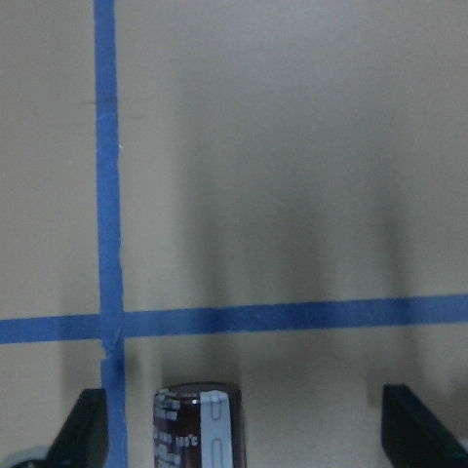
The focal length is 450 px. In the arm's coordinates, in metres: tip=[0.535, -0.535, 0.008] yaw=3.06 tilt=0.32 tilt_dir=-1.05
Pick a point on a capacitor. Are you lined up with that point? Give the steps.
Capacitor: at (197, 414)
Going straight down, the gripper lands at: (240, 397)
Error right in the picture ~ -0.011 m
Error up in the picture ~ -0.001 m
Picture right, in the arm's axes = (cos(yaw), sin(yaw)) = (cos(3.06), sin(3.06)) = (-0.997, 0.082)
Picture up, in the arm's axes = (-sin(yaw), cos(yaw)) = (-0.082, -0.997)
Move = error right * picture right + error up * picture up = -0.011 * (-0.997, 0.082) + (-0.001) * (-0.082, -0.997) = (0.011, 0.000) m
Target = tip + move = (0.535, -0.535) + (0.011, 0.000) = (0.546, -0.535) m
Distance to move = sqrt(0.011**2 + 0.000**2) = 0.011 m
Lined up (within 0.02 m)? 0.011 < 0.02, so yes
